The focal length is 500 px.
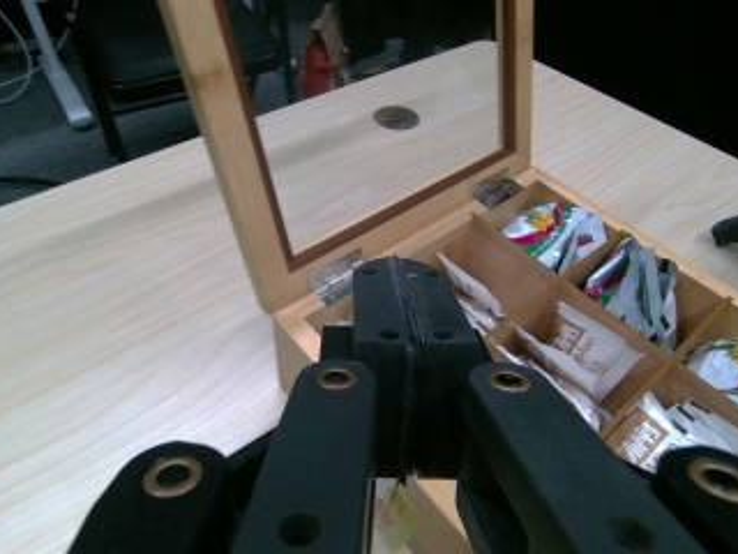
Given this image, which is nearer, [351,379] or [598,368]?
[351,379]

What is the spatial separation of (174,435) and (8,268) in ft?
0.668

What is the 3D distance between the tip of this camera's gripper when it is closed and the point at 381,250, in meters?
0.193

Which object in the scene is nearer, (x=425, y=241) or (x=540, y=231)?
(x=425, y=241)

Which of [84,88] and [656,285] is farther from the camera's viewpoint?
[84,88]

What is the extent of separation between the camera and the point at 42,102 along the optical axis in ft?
5.602

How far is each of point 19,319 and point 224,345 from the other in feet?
0.486

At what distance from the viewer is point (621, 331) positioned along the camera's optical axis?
279 mm

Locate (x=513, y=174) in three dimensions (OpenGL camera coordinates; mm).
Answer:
(103, 74, -363)

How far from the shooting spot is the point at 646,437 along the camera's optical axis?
25.6 cm

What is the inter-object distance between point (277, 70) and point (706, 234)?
41.0 cm

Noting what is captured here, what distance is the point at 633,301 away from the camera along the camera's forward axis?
0.288 m

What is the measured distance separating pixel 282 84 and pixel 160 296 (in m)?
0.201

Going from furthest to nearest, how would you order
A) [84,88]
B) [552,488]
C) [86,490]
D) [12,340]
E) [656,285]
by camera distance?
[84,88]
[12,340]
[656,285]
[86,490]
[552,488]

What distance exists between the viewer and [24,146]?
5.047 feet

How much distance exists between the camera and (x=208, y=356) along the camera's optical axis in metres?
0.333

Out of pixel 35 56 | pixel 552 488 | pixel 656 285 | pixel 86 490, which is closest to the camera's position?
pixel 552 488

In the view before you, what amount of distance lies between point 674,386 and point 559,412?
0.244 meters

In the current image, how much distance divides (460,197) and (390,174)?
0.058 meters

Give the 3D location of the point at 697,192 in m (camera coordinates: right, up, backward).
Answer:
(0.317, 0.081, -0.491)

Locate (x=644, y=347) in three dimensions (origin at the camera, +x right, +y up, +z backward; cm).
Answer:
(14.8, -3.8, -27.3)

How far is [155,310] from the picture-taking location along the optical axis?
0.356m

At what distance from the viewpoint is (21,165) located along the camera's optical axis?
1.475 meters

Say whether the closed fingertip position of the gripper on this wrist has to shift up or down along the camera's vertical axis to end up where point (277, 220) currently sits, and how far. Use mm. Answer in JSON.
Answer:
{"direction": "up", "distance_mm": 36}

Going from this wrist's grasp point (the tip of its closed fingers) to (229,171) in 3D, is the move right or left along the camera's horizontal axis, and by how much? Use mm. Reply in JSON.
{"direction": "left", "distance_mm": 71}

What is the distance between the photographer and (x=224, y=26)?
0.673 ft

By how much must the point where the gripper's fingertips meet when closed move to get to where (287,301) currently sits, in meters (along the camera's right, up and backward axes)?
(-0.051, -0.006, -0.161)
